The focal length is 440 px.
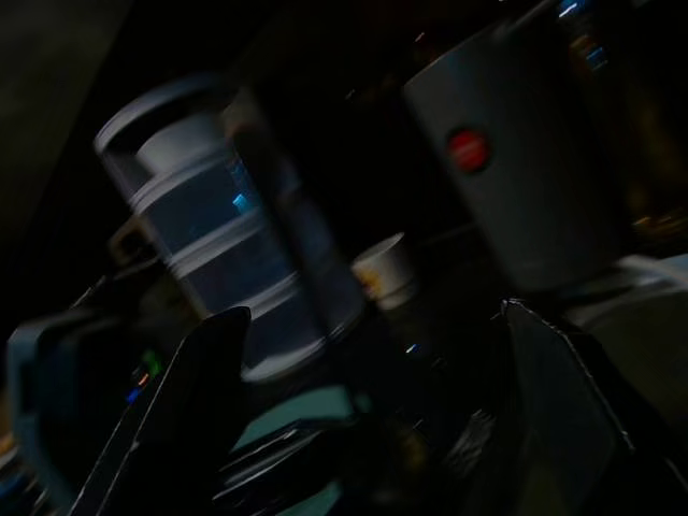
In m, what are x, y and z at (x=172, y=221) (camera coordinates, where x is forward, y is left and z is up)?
(0.574, 0.228, 0.037)

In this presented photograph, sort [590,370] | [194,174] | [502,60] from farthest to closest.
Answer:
[194,174] → [502,60] → [590,370]

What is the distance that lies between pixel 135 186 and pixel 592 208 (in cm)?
55.7

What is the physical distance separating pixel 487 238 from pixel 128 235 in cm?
100.3

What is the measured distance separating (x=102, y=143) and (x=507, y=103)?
512 mm

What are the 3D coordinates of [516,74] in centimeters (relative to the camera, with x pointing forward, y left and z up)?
(35.8, -14.5, 14.6)

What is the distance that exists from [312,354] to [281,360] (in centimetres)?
4.7

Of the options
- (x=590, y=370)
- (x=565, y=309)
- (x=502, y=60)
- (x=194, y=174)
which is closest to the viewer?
(x=590, y=370)

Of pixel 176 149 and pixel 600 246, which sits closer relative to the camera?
pixel 600 246

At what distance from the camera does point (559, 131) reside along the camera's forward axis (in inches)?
14.62

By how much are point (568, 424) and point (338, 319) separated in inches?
21.66

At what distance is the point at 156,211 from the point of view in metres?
0.573

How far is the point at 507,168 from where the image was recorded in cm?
37.5

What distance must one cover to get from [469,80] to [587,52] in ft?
0.347

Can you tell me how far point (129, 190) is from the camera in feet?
1.964

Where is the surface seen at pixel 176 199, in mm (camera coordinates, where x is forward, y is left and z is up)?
(561, 217, 66)

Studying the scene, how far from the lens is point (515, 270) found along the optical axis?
42.0 centimetres

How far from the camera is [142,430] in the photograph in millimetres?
66

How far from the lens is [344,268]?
2.121 feet

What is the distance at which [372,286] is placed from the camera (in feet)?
1.998

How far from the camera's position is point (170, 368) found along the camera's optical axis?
7.8cm

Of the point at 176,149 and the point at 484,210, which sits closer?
the point at 484,210
